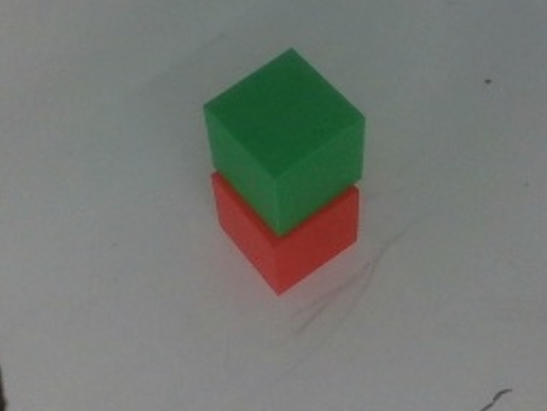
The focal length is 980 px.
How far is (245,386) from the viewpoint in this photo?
0.47 metres

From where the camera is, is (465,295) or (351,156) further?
(465,295)

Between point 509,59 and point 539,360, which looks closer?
point 539,360

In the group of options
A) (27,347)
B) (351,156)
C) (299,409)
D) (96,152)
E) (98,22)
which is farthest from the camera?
(98,22)

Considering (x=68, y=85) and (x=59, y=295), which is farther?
(x=68, y=85)

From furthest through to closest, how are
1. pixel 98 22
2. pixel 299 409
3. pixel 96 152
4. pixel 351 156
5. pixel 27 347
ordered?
pixel 98 22 > pixel 96 152 > pixel 27 347 > pixel 299 409 > pixel 351 156

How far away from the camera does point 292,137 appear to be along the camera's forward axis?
400mm

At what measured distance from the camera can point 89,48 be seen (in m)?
0.59

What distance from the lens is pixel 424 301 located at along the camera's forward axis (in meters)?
0.48

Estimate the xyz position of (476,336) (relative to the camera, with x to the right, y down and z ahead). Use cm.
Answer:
(9.7, 6.2, 47.1)

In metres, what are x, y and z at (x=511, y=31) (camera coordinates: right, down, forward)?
(0.139, -0.102, 0.566)

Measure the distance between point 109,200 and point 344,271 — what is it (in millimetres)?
136

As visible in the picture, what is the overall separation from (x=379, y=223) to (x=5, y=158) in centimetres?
21.5

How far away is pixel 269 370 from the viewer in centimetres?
47.2

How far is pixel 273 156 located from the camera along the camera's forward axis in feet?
1.30

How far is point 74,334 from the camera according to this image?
49.2 centimetres

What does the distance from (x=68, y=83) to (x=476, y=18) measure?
0.25 meters

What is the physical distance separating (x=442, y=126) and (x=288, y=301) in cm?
13.3

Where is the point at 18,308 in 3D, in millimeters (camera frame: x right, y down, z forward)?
(-129, 52, 503)

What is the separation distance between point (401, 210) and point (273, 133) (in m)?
0.13

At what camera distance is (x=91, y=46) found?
59.4 cm

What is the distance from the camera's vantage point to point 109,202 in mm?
533
